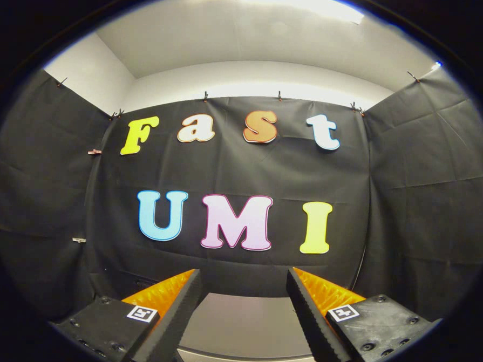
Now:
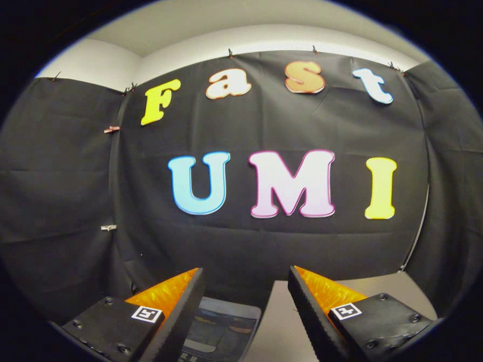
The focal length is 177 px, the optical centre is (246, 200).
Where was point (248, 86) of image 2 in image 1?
[212, 134]
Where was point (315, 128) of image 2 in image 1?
[261, 176]
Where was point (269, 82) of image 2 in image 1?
[230, 130]
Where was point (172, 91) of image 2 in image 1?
[151, 128]
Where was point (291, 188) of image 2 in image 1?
[234, 226]
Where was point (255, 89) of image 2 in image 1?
[217, 137]
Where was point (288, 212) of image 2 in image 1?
[231, 245]
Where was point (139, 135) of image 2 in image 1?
[117, 162]
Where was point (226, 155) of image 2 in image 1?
[185, 194]
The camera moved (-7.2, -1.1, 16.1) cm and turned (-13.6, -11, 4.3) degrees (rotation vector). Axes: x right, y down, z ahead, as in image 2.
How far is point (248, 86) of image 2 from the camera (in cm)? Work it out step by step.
In image 1: (212, 134)
Lens distortion: too large to triangulate
Estimated depth ≈ 70.7 cm
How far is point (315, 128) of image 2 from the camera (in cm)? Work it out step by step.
In image 1: (261, 176)
Lens distortion: too large to triangulate
Estimated depth ≈ 65.9 cm
